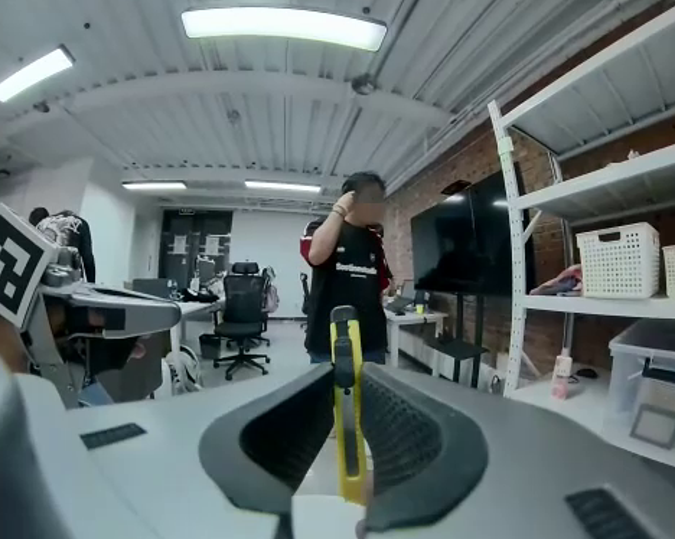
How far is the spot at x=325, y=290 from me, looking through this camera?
1069 mm
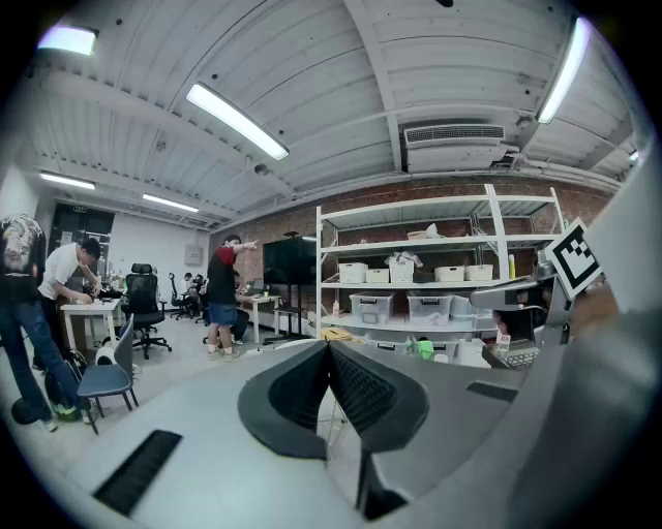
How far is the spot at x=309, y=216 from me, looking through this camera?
2792 mm
